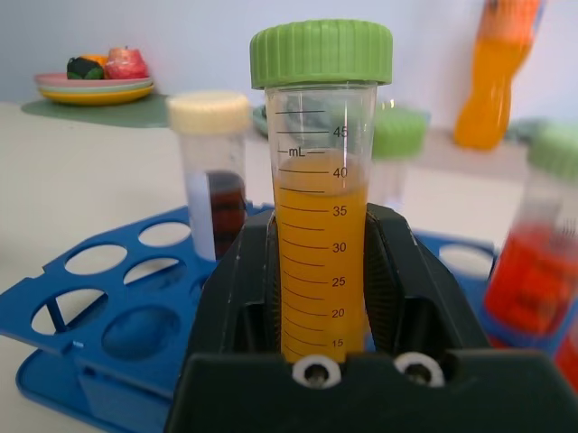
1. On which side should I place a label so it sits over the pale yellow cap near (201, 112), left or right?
Left.
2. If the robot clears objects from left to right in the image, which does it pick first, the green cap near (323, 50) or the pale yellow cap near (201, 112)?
The pale yellow cap.
